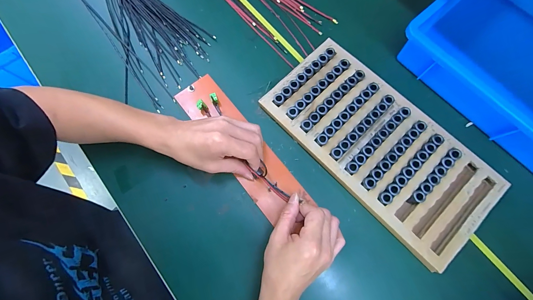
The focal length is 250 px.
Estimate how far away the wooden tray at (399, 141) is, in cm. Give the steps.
Endpoints: (299, 63), (474, 232)
Physical size ≈ 39.0 cm
Apparent size = sqrt((474 - 299)^2 + (232 - 63)^2) = 243 px
Depth = focal length * physical size / apparent size = 250 * 39.0 / 243 = 40.1 cm
